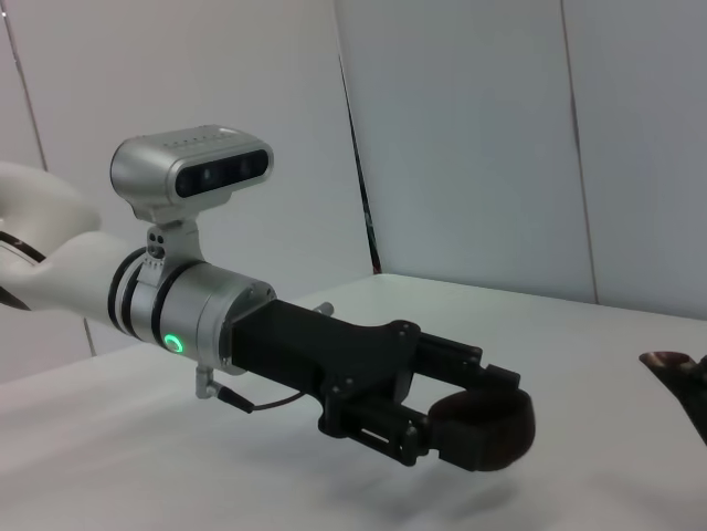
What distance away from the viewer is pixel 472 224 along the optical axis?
799mm

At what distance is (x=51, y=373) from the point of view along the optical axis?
30.22 inches

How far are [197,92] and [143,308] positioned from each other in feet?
1.676

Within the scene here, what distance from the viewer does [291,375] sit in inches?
13.44

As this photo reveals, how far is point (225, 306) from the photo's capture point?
35.6 cm

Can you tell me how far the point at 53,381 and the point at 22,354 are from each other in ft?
0.214

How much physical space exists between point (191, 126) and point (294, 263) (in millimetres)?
229

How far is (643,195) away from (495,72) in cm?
20.2

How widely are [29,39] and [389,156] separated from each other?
43.9 cm

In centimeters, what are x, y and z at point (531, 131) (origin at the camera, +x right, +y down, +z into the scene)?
(17.4, -13.8, 68.2)

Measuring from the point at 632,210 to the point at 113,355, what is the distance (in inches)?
23.25

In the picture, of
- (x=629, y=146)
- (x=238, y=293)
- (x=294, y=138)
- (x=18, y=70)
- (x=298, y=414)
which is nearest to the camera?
(x=238, y=293)

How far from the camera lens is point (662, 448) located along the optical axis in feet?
1.268

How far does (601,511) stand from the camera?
0.336 metres

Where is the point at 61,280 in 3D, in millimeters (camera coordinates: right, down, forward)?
(-177, 8, 399)

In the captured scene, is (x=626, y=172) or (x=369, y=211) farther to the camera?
(x=369, y=211)

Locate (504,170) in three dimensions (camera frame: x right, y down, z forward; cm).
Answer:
(15.6, -10.5, 72.9)

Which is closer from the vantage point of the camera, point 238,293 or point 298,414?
point 238,293

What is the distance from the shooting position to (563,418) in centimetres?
44.1

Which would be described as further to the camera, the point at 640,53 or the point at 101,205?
the point at 101,205

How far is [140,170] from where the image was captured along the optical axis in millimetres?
340

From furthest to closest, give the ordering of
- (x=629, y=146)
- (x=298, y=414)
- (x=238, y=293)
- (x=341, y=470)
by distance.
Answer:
(x=629, y=146) > (x=298, y=414) > (x=341, y=470) > (x=238, y=293)

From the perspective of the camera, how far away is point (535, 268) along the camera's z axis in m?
0.736
